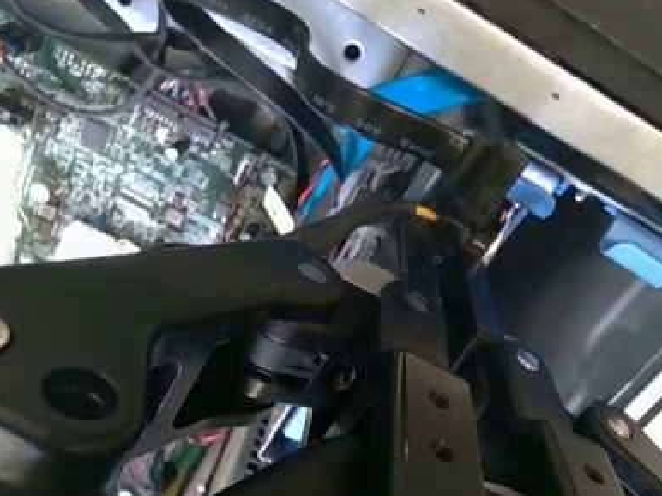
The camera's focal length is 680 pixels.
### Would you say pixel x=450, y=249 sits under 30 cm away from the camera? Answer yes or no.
Yes

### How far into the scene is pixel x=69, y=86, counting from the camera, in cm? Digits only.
29.7

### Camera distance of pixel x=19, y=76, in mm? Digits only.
297

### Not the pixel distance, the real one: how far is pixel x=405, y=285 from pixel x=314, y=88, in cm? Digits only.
3.9

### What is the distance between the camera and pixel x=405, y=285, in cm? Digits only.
12.7

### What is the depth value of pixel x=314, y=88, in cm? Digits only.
12.1

